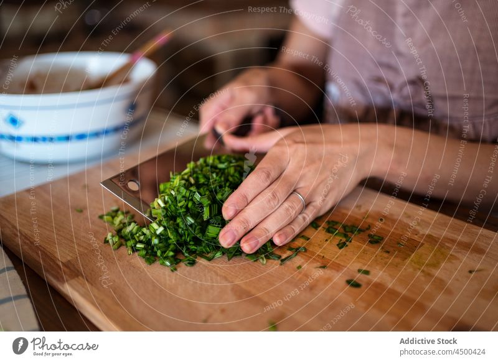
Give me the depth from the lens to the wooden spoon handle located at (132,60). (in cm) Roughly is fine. 70cm.
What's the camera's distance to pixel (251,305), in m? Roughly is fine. 0.46m.
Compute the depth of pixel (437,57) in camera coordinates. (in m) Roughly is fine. 0.62m.
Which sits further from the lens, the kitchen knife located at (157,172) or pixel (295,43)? Pixel (295,43).
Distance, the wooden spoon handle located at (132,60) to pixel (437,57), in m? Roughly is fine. 0.39m.
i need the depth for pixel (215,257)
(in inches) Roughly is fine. 20in.
